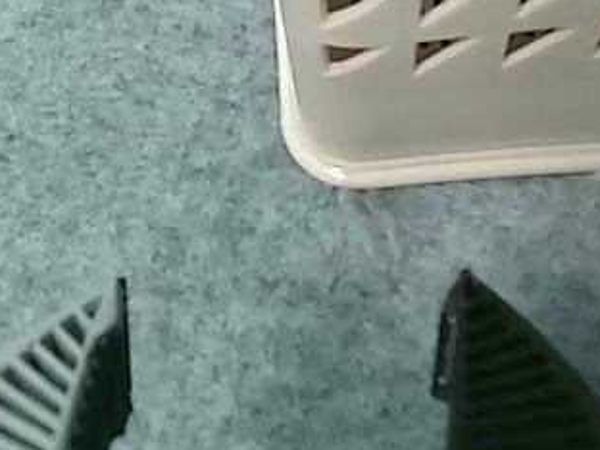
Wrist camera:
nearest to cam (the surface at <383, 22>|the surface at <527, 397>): the surface at <527, 397>
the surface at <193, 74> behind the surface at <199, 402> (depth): 2.9 cm
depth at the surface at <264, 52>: 20.5 cm
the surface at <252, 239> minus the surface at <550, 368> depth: 7.9 cm
